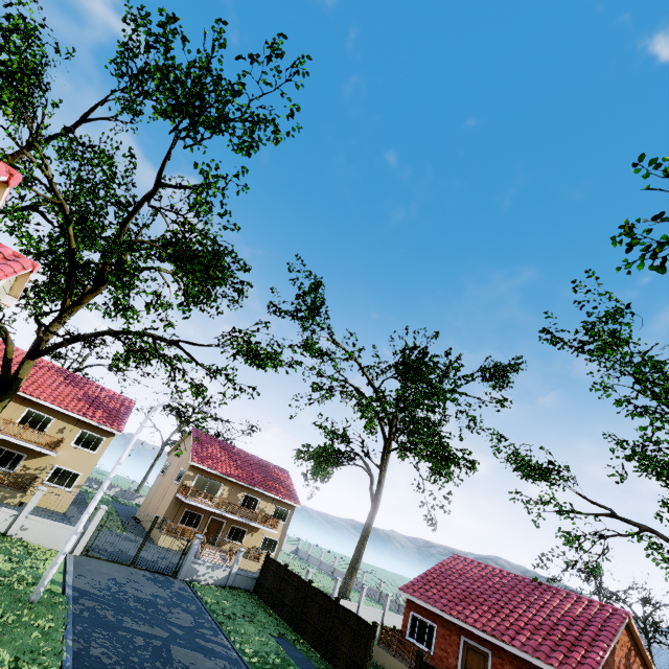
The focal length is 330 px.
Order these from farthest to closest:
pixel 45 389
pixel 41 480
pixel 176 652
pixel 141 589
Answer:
pixel 45 389 > pixel 41 480 > pixel 141 589 > pixel 176 652

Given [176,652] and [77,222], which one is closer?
[176,652]

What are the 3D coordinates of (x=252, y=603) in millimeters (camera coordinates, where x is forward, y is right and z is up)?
(21453, -5263, -17263)

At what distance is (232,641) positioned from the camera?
15.7 meters

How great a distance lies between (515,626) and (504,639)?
1268mm

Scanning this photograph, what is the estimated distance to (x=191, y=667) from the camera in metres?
12.3

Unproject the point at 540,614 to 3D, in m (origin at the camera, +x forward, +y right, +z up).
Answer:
(18.19, 11.23, -15.20)

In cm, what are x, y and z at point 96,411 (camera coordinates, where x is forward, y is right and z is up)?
(2933, -2085, -674)

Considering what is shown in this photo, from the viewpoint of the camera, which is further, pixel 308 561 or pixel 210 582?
pixel 308 561

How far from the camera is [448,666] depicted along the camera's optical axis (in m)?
18.3

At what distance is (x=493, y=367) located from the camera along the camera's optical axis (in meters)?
42.8

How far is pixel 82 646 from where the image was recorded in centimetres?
1104

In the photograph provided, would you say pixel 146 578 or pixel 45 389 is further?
pixel 45 389

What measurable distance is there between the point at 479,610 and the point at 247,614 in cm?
1331

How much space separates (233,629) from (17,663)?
9918mm

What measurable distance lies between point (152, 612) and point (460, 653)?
16.2 m

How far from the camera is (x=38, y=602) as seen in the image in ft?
40.0

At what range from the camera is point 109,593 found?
51.1 feet

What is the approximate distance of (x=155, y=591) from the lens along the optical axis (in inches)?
706

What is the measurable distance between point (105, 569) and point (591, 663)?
24180 millimetres

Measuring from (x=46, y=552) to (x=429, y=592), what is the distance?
21957 mm

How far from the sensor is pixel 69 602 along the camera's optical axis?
13469 millimetres

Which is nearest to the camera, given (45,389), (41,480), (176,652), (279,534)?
(176,652)
